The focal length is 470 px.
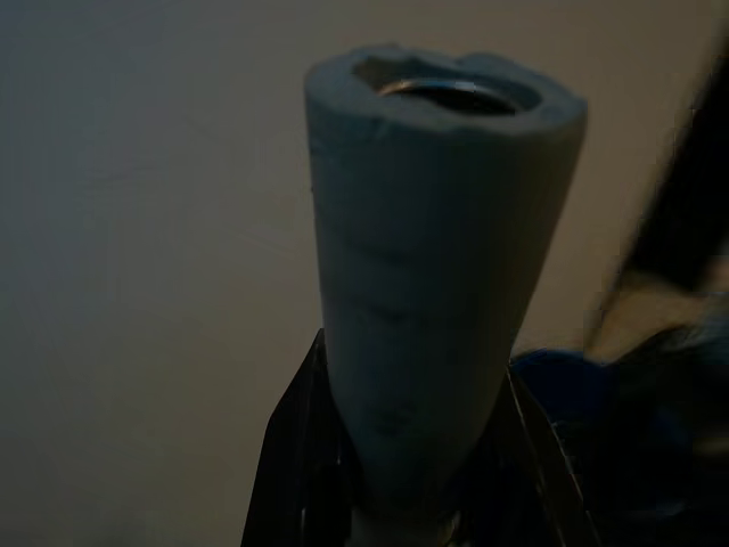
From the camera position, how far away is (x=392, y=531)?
78 mm

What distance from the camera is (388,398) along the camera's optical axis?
60mm

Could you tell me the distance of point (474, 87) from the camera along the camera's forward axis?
67 millimetres

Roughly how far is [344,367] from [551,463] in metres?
0.032

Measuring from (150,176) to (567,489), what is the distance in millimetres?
287

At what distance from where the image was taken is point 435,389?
0.191 ft

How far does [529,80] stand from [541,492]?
0.056m

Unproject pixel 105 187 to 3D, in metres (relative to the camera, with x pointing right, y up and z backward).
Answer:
(-0.155, 0.050, -0.272)

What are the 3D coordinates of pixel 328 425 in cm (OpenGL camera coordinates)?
(-0.6, -2.2, -6.7)

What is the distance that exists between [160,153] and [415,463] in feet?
0.892

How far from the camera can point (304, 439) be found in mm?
65

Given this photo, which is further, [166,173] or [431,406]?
[166,173]

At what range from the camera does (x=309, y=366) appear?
7.6 centimetres

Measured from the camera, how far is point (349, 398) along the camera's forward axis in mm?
65

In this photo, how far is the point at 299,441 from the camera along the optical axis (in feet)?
0.212

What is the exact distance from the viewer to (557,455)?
0.221 feet

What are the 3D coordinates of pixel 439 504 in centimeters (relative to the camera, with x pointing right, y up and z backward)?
(1.1, -3.7, -7.3)

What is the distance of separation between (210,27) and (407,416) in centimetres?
27.3

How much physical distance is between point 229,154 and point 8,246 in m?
0.135
